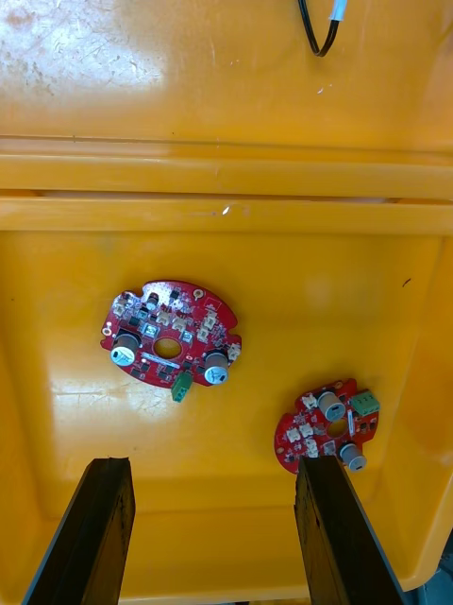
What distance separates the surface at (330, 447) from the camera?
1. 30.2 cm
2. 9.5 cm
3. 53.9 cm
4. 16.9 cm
1.
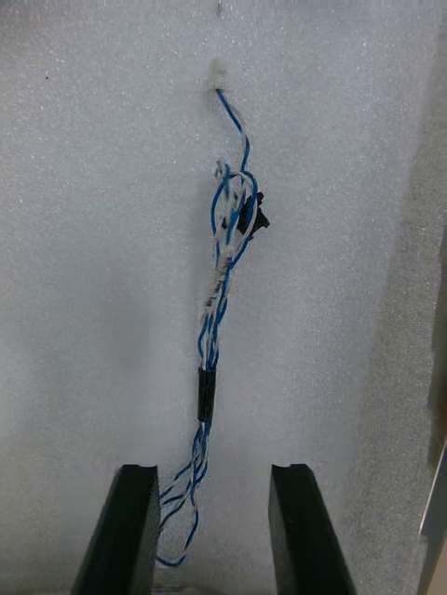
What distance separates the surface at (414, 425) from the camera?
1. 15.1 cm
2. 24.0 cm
1.
